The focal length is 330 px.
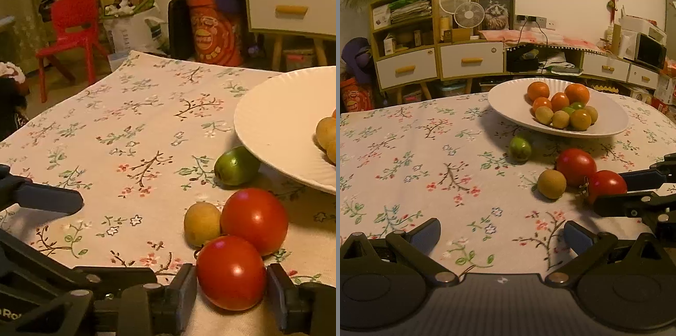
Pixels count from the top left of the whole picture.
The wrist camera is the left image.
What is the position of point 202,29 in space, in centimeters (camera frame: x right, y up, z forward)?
(13.0, 62.1, 138.0)

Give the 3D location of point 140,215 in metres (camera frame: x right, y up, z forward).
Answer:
(-0.021, -0.034, 0.236)

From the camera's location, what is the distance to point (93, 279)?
0.143 meters

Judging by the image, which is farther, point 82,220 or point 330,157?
point 82,220

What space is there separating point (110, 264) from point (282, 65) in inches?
49.67

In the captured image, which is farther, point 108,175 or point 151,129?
point 151,129

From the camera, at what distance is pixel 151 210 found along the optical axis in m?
0.238

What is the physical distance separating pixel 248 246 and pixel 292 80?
0.202 meters

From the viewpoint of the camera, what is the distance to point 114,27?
62.90 inches

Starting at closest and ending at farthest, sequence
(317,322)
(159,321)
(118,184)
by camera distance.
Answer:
(317,322) < (159,321) < (118,184)

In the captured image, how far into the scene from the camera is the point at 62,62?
6.306 ft

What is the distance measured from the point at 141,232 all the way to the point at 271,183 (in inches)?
3.91

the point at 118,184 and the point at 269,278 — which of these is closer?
the point at 269,278

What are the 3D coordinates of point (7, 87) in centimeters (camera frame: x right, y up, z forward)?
(-32.6, 16.1, 58.7)

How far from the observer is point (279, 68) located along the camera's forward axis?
4.132ft

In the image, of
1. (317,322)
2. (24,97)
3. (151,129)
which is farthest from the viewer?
(24,97)

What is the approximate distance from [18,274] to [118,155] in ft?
0.649

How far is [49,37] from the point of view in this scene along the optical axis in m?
2.148

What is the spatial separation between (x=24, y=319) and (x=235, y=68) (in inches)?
16.48

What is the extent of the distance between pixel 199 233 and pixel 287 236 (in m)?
0.053

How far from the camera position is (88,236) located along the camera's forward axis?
9.07 inches

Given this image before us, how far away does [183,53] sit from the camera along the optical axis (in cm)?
150.7

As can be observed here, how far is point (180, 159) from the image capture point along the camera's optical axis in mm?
277
